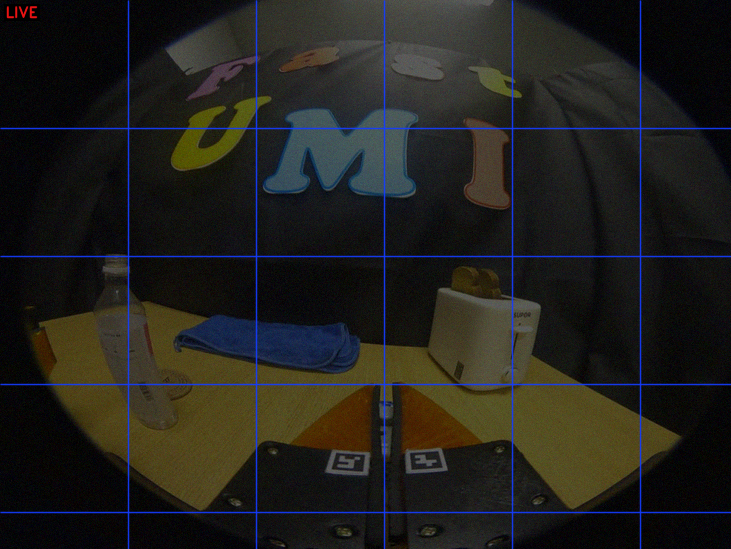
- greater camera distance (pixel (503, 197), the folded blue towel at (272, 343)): pixel (503, 197)
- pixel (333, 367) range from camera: 38.3 cm
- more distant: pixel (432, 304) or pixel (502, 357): pixel (432, 304)
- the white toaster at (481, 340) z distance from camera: 30.8 cm
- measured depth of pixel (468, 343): 32.7 cm
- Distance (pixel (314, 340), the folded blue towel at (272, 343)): 8.2 cm
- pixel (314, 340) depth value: 45.1 cm
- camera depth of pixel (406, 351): 50.3 cm
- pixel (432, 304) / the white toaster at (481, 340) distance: 23.3 cm
